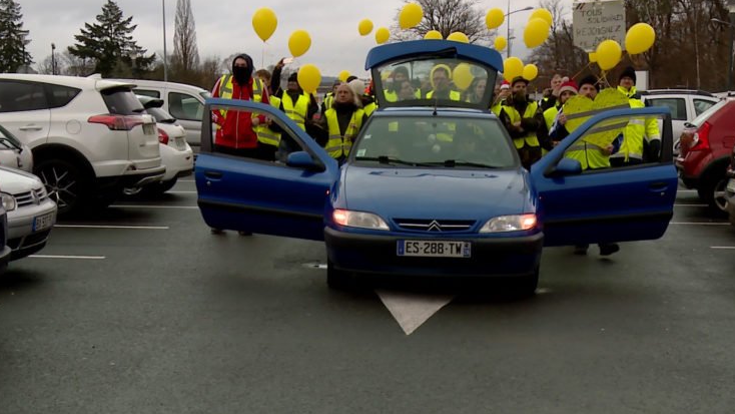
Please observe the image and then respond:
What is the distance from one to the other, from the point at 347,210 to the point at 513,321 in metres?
1.47

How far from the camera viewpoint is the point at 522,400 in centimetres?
465

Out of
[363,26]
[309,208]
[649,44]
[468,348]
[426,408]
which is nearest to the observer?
[426,408]

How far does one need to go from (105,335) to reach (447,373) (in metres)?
2.35

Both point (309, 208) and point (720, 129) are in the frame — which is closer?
point (309, 208)

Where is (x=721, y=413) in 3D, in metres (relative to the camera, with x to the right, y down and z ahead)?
(1.79, 1.04, 4.48)

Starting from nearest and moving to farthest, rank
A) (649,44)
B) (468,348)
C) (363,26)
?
1. (468,348)
2. (649,44)
3. (363,26)

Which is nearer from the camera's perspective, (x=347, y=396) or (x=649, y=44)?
(x=347, y=396)

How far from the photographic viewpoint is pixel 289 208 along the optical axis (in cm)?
758

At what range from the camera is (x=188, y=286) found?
7452 millimetres

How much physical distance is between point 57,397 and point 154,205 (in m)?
8.68

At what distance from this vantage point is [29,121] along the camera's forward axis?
11.1 m

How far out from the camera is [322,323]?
6225mm

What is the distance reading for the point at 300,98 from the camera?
34.2 feet

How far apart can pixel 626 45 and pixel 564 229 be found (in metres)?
5.54

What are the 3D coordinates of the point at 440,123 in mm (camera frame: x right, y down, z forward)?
(661, -758, 7963)

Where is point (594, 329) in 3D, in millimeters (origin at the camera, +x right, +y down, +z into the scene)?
(1583, 852, 6156)

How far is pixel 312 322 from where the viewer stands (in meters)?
6.25

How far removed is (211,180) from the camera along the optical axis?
7.79m

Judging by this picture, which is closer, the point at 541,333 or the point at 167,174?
the point at 541,333

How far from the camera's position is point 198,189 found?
25.9 feet

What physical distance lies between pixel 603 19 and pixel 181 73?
55313mm

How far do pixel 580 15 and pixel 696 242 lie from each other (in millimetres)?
6635
